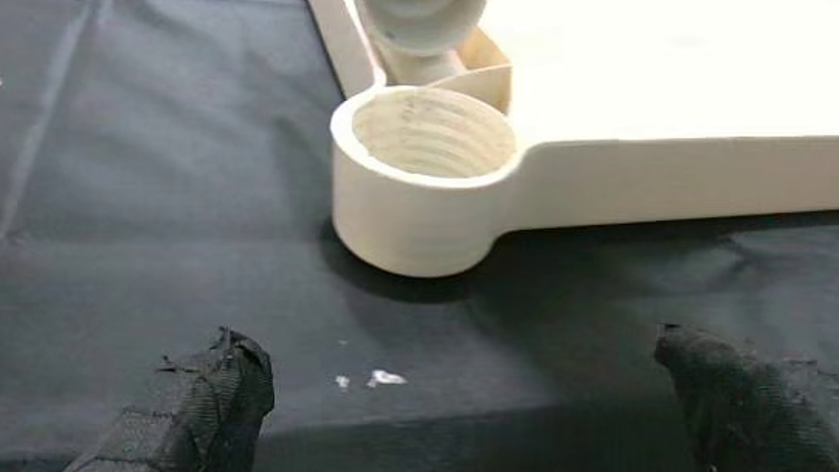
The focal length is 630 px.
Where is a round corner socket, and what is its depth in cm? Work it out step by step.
Location: (425, 156)
Endpoints: (424, 87), (424, 277)
Apparent size = 277 - 87 = 190 px
Real size ≈ 6.5 cm
Distance from the camera = focal length × real size / apparent size = 630 × 6.5 / 190 = 21.6 cm
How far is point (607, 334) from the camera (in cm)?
19.6
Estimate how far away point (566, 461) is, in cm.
17.9
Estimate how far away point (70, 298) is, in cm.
17.8
